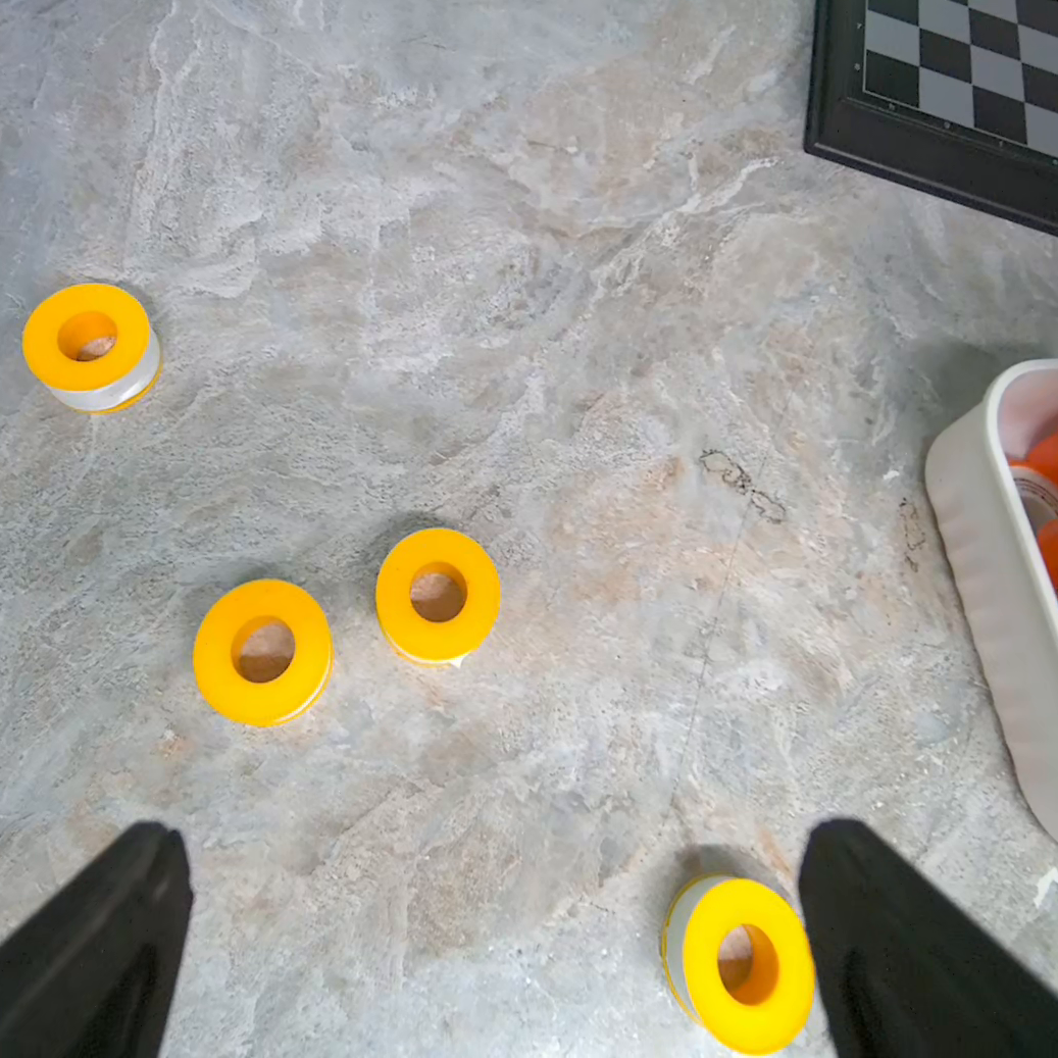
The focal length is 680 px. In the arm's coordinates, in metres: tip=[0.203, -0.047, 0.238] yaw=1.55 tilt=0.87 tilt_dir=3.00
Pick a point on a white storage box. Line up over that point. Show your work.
White storage box: at (980, 576)
Where the gripper would land: (427, 783)
Gap right in the image ≈ 0.292 m
Gap up in the image ≈ 0.092 m
Image right, in the arm's axes = (cos(yaw), sin(yaw)) = (cos(1.55), sin(1.55)) = (0.021, 1.000)
Image up, in the arm's axes = (-sin(yaw), cos(yaw)) = (-1.000, 0.021)
Move = gap right × image right + gap up × image up = 0.292 × (0.021, 1.000) + 0.092 × (-1.000, 0.021) = (-0.086, 0.294) m
New position = tip + move = (0.203, -0.047) + (-0.086, 0.294) = (0.117, 0.247) m
Length of the move = √((-0.086)² + 0.294²) = 0.306 m
Already lined up (within 0.02 m)? 0.306 ≥ 0.02, so no
